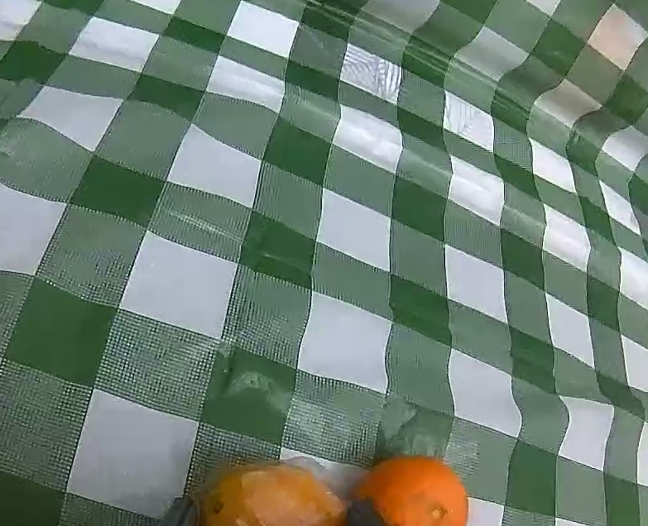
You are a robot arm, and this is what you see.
Query: The spot at pixel (437, 44) vs the spot at pixel (455, 441), which is nearer the lens?
Result: Closer: the spot at pixel (455, 441)
Query: Not the pixel distance, the real one: how far is the spot at pixel (265, 172) from the spot at pixel (399, 392)?
Result: 102 mm or so.
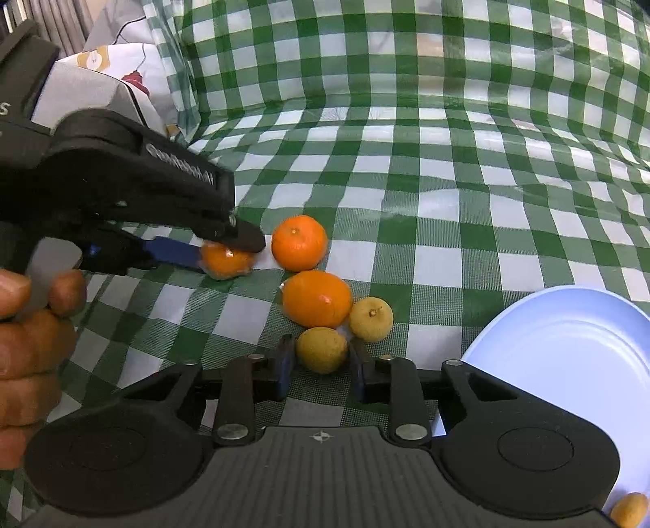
Query: The spot at pixel (170, 113) vs the spot at pixel (441, 281), which is nearer the lens?
Result: Closer: the spot at pixel (441, 281)
Query: Not the pixel distance, the real one: how far is the spot at pixel (441, 281) from the spot at pixel (308, 513)?
Result: 177 mm or so.
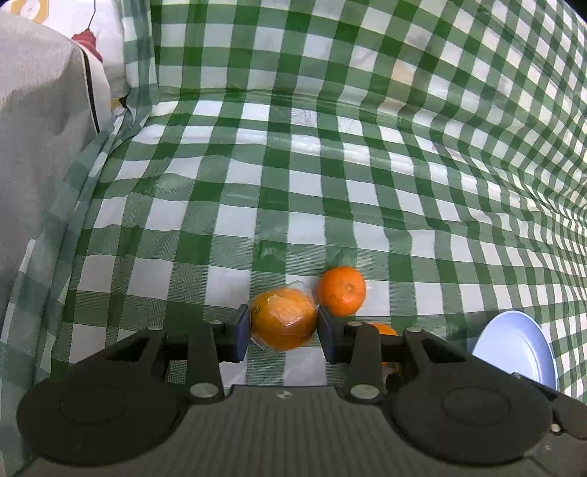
Query: The spot at pixel (302, 72) vs the spot at pixel (300, 230), which is nearer the lens?
Result: Closer: the spot at pixel (300, 230)
Query: Not the pixel distance, the real one: how far is the spot at pixel (403, 37) from the spot at pixel (300, 230)?
Result: 293 mm or so.
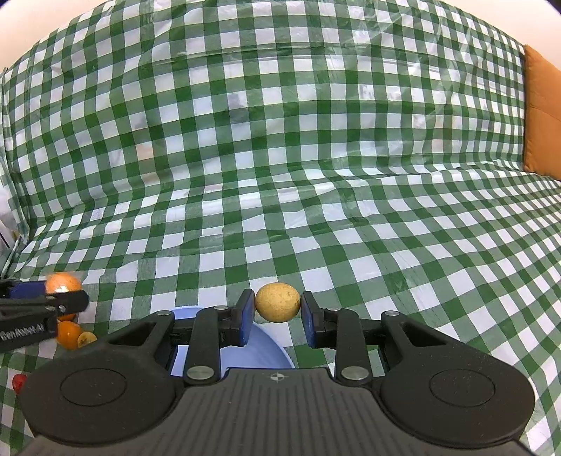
Query: The spot at pixel (413, 416) vs the spot at pixel (136, 93), which is nearer the lens?
Result: Closer: the spot at pixel (413, 416)
Query: Not the pixel distance, the real one: how far is the spot at pixel (413, 416) from the spot at pixel (133, 103)?
Result: 518 mm or so.
